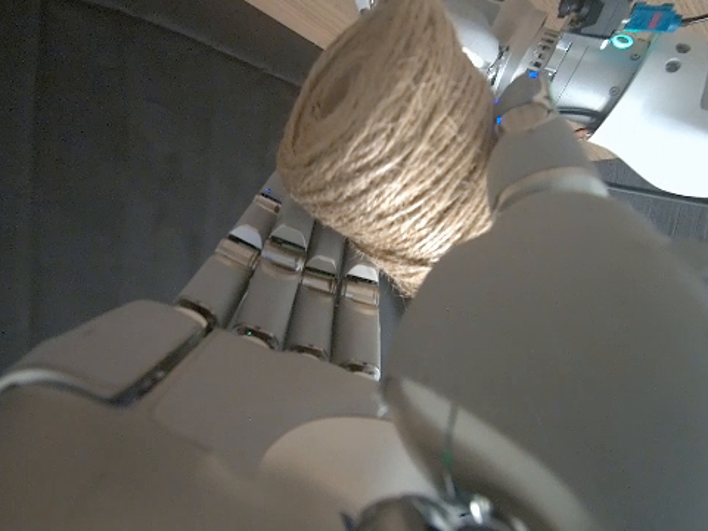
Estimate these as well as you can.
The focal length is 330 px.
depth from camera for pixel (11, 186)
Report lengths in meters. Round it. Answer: 0.37 m
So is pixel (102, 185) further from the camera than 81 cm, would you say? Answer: nope
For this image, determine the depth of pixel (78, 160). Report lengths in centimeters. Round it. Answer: 41 cm
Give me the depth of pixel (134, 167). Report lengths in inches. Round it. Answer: 17 in
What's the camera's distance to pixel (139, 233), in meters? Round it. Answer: 0.45 m
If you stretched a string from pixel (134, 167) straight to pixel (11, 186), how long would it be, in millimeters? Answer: 138 mm
